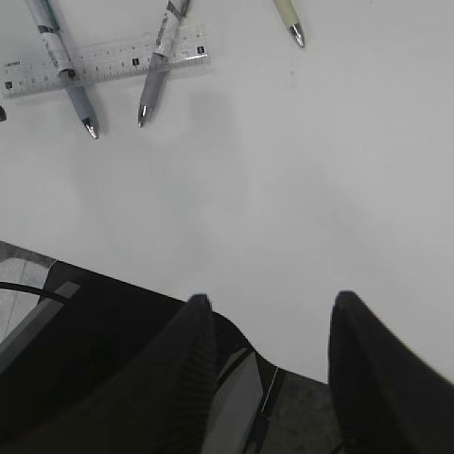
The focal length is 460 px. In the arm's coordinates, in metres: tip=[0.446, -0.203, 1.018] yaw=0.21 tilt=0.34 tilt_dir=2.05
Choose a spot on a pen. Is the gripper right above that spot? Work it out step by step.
Pen: at (58, 47)
Going straight down, the gripper lands at: (291, 211)
Gap right in the picture ≈ -0.176 m
Gap up in the picture ≈ 0.122 m
Picture right, in the arm's axes = (cos(yaw), sin(yaw)) = (cos(0.21), sin(0.21)) = (0.978, 0.208)
Picture up, in the arm's axes = (-sin(yaw), cos(yaw)) = (-0.208, 0.978)
Move = gap right × picture right + gap up × picture up = -0.176 × (0.978, 0.208) + 0.122 × (-0.208, 0.978) = (-0.198, 0.083) m
Target = tip + move = (0.446, -0.203) + (-0.198, 0.083) = (0.248, -0.120) m
Length of the move = √((-0.198)² + 0.083²) = 0.215 m
Lined up (within 0.02 m)? 0.215 ≥ 0.02, so no
